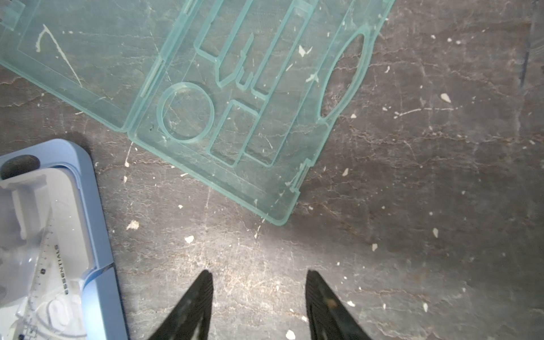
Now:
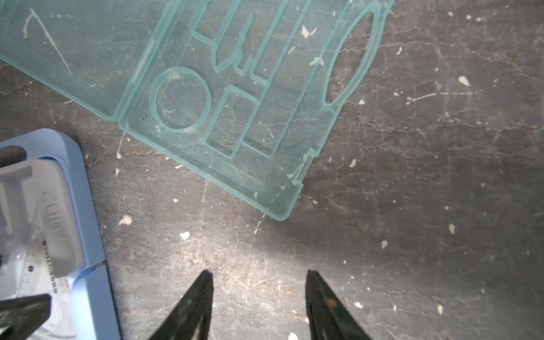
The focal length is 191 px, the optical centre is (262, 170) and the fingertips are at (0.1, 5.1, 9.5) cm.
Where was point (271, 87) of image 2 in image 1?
[270, 101]
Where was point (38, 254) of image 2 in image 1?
[50, 257]
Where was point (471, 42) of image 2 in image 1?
[451, 62]
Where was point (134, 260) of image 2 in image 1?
[141, 262]
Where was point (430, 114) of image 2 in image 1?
[415, 127]
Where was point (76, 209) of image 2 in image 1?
[87, 214]
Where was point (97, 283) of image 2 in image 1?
[105, 284]
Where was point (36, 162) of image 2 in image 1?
[50, 171]
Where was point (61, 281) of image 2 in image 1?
[72, 283]
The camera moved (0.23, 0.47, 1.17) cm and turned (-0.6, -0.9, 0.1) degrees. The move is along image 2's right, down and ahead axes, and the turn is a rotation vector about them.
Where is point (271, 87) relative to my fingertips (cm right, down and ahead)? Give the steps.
In image 1: (270, 101)
Lens distortion: small
With the camera's turn undone = (270, 101) rotated by (0.6, 0.9, -0.1) degrees = (273, 99)
Disparity in y = 99 - 87 = 12 px
Pixels from centre = 99 - 170 = -71 px
Depth = (focal length · move down - pixels from centre · move ahead) / disparity = (191 · 0.47 - (-71) · 1.17) / 12 = (89.77 - (-83.07)) / 12 = 172.84 / 12 = 14.4 cm
Right of the camera ≈ 0.7 cm
Down from the camera ≈ -5.9 cm
From the fingertips = (right, down, depth) - fingertips = (0.7, -5.9, 14.4) - (0.1, 5.1, 9.5) = (0.6, -11.0, 4.9) cm
Between the fingers? no
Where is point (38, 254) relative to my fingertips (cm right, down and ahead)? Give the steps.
In image 1: (50, 257)
Lens distortion: small
With the camera's turn undone = (50, 257) rotated by (0.6, 0.9, -0.1) degrees = (58, 254)
Disparity in x = 58 - 38 = 20 px
Pixels from centre = 58 - 262 = -204 px
Depth = (focal length · move right - pixels from centre · move ahead) / disparity = (191 · 0.23 - (-204) · 1.17) / 20 = (43.93 - (-238.68)) / 20 = 282.61 / 20 = 14.1 cm
Right of the camera ≈ -16.6 cm
Down from the camera ≈ 5.9 cm
From the fingertips = (right, down, depth) - fingertips = (-16.6, 5.9, 14.1) - (0.1, 5.1, 9.5) = (-16.7, 0.8, 4.6) cm
Between the fingers? no
